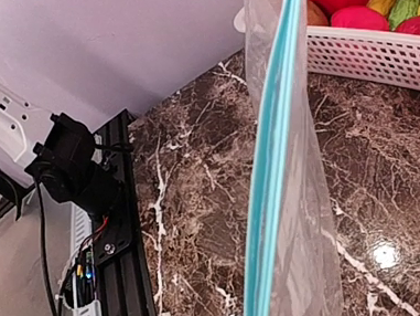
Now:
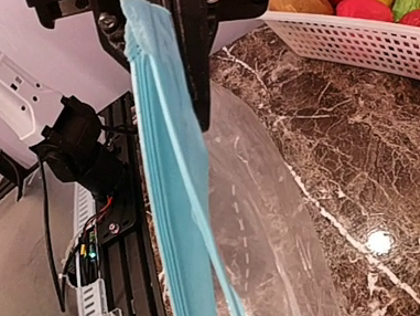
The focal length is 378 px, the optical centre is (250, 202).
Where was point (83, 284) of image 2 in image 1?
[79, 305]
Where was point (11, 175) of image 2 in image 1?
[10, 194]
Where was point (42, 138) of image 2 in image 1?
[34, 156]
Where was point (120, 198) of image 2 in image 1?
[116, 218]
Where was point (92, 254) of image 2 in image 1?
[88, 275]
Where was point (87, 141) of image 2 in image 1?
[81, 157]
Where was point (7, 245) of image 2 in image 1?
[5, 265]
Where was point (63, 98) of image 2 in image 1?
[52, 116]
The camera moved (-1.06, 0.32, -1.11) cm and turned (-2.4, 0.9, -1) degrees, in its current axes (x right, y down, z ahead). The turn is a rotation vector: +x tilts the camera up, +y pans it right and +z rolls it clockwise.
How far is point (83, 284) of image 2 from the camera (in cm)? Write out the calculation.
Match in image 1: (79, 305)
Lens distortion: too large to triangulate
Estimated depth ≈ 45.8 cm
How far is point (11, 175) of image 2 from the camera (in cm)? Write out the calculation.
Match in image 1: (10, 194)
Lens distortion: too large to triangulate
Estimated depth ≈ 66.0 cm
